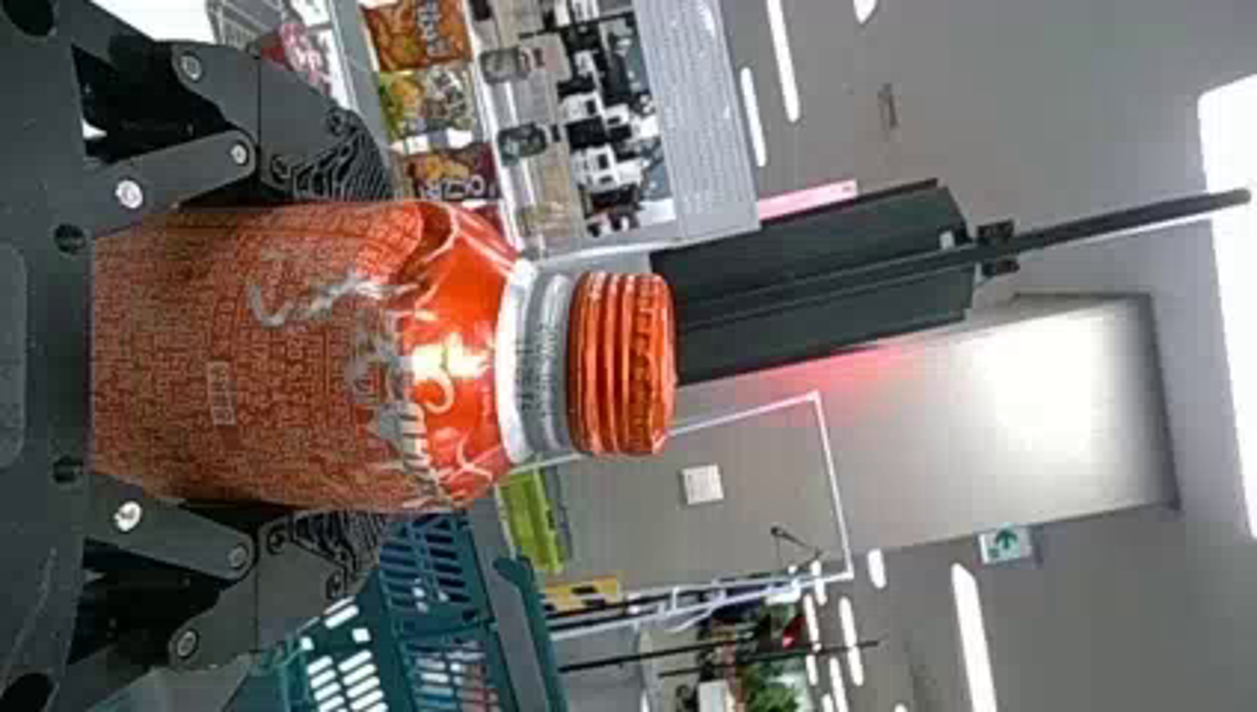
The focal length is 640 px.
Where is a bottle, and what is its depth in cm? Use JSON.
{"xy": [348, 360], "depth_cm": 12.7}
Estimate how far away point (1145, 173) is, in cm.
200.2
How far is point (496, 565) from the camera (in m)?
0.54
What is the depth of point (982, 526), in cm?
218.2
